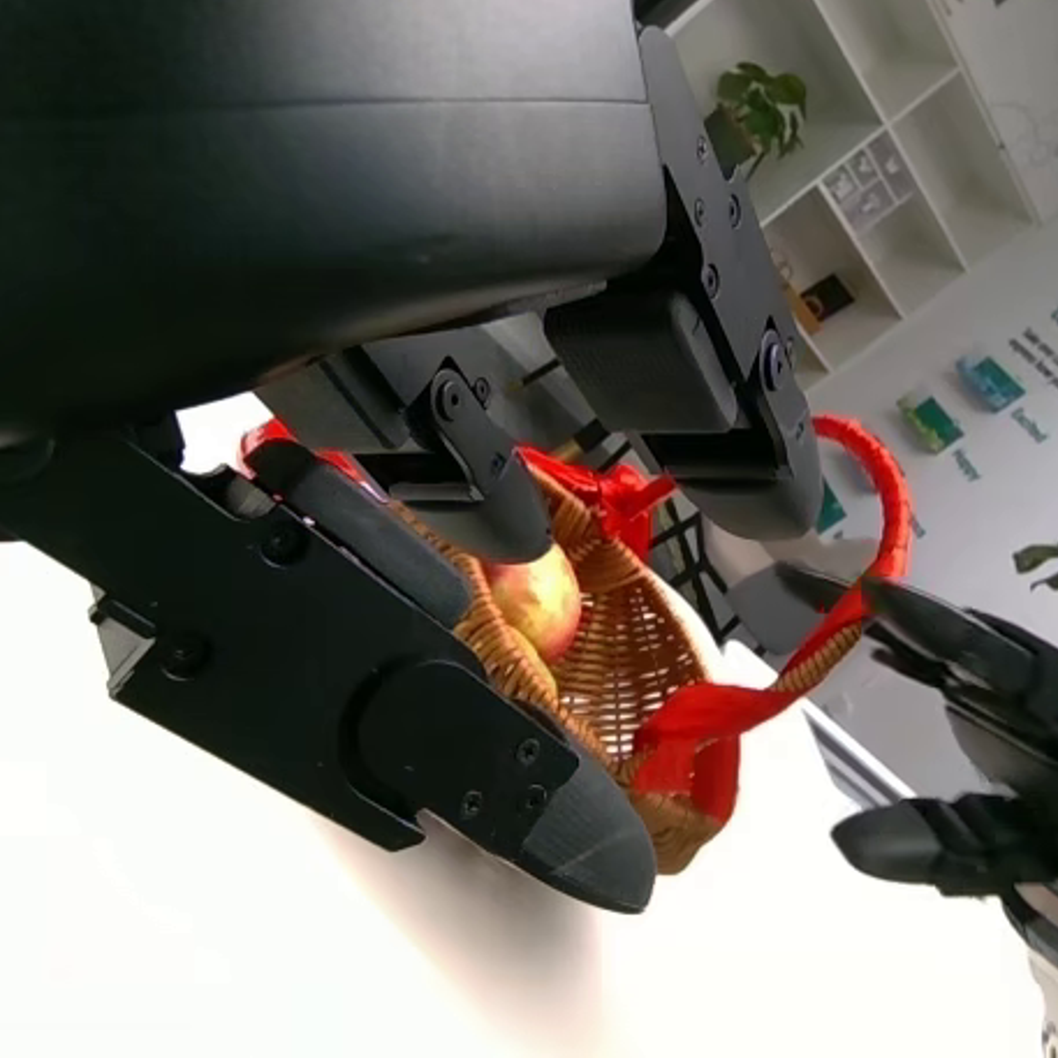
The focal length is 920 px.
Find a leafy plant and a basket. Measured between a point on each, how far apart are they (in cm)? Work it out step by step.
Leafy plant: pixel (765, 103), depth: about 362.5 cm
Basket: pixel (630, 693), depth: about 44.7 cm
Gap across the image: about 174.0 cm
Depth gap = 362.5 - 44.7 = 317.8 cm
Straight-line distance = sqrt(gap across the image^2 + depth gap^2) = sqrt(174.0^2 + 317.8^2) = 362.3 cm
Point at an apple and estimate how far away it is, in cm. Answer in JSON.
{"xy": [538, 596], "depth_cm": 37.4}
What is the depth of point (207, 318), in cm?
6.3
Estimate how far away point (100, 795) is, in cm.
24.4
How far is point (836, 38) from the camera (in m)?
3.43
